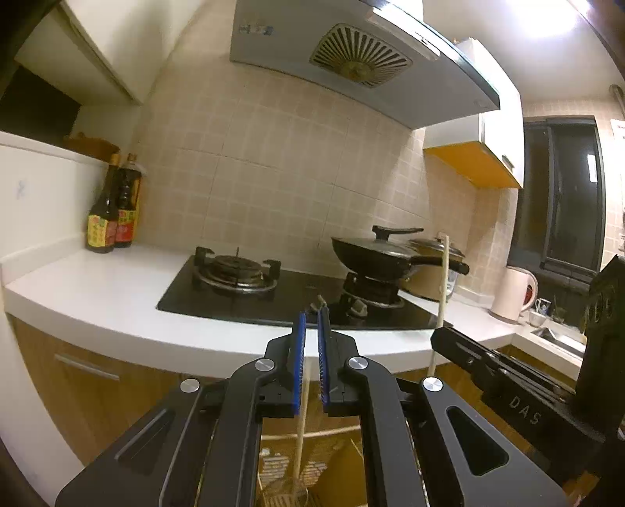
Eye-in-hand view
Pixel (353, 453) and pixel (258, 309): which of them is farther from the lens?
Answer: pixel (258, 309)
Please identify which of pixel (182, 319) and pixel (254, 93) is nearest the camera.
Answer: pixel (182, 319)
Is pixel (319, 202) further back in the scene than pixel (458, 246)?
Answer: no
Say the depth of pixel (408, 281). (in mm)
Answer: approx. 980mm
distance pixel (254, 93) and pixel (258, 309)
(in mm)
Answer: approx. 800mm
